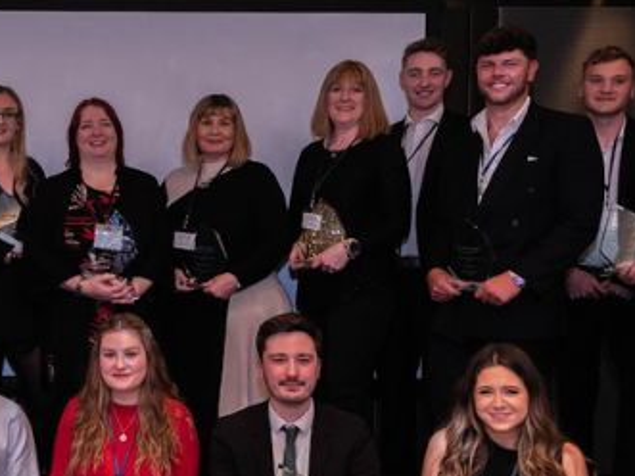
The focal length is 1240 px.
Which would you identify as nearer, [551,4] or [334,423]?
[334,423]

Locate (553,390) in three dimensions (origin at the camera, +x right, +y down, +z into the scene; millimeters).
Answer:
(830, 542, 4500)

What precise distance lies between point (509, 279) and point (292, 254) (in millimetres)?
807

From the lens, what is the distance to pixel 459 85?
6.50m

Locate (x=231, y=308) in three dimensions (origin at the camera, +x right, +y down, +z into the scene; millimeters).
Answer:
(-328, 266, 4721)

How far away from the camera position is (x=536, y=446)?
3.60 metres

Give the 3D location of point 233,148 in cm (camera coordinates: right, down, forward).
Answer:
(-32, -34, 471)

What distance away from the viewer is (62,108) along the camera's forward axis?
19.1 ft

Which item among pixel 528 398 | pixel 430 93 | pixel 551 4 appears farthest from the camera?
pixel 551 4

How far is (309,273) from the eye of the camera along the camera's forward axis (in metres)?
4.54

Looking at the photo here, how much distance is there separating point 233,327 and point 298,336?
1.07 meters

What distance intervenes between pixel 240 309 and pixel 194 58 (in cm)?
164

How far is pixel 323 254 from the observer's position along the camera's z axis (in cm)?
443

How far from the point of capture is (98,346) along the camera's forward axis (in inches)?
148

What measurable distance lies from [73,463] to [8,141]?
159 cm

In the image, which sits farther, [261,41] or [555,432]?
[261,41]

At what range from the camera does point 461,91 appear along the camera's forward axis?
6.50m

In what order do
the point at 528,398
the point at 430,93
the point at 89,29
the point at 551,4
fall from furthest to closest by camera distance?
the point at 551,4, the point at 89,29, the point at 430,93, the point at 528,398

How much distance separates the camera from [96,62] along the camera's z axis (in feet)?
19.1

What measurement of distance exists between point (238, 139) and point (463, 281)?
1.05m

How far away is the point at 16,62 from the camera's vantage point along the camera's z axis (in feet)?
18.9

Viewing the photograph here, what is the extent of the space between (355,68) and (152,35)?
5.25 ft

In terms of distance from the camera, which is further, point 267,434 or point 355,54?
point 355,54
